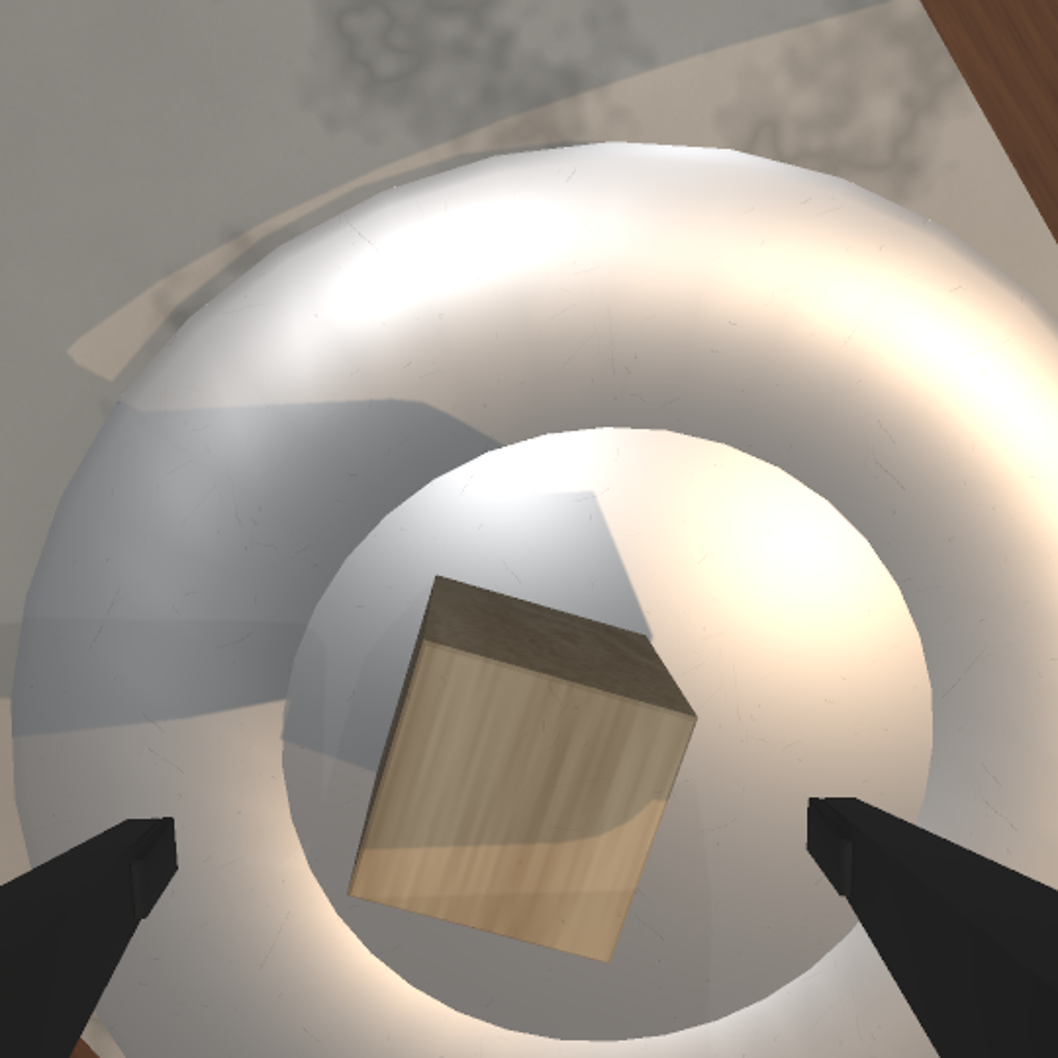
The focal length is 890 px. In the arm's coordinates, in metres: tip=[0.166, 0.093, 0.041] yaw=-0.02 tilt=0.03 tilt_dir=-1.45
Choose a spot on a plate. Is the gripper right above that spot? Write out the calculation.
Plate: pixel (655, 477)
Spot straight below the gripper: (492, 814)
Gap right in the picture: about 0.036 m
Gap up in the picture: about 0.050 m
Picture right, in the arm's axes = (cos(yaw), sin(yaw)) = (cos(-0.02), sin(-0.02)) = (1.000, -0.020)
Picture up, in the arm's axes = (-sin(yaw), cos(yaw)) = (0.020, 1.000)
Move = gap right * picture right + gap up * picture up = 0.036 * (1.000, -0.020) + 0.050 * (0.020, 1.000) = (0.037, 0.049) m
Target = tip + move = (0.166, 0.093) + (0.037, 0.049) = (0.203, 0.142) m
Length of the move = sqrt(0.037^2 + 0.049^2) = 0.061 m
Lined up (within 0.02 m)? 0.061 >= 0.02, so no
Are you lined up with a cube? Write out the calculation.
Cube: pixel (522, 772)
Spot straight below the gripper: (492, 814)
Gap right in the picture: about 0.006 m
Gap up in the picture: about 0.007 m
Picture right, in the arm's axes = (cos(yaw), sin(yaw)) = (cos(-0.02), sin(-0.02)) = (1.000, -0.020)
Picture up, in the arm's axes = (-sin(yaw), cos(yaw)) = (0.020, 1.000)
Move = gap right * picture right + gap up * picture up = 0.006 * (1.000, -0.020) + 0.007 * (0.020, 1.000) = (0.006, 0.007) m
Target = tip + move = (0.166, 0.093) + (0.006, 0.007) = (0.172, 0.100) m
Length of the move = sqrt(0.006^2 + 0.007^2) = 0.009 m
Lined up (within 0.02 m)? 0.009 < 0.02, so yes
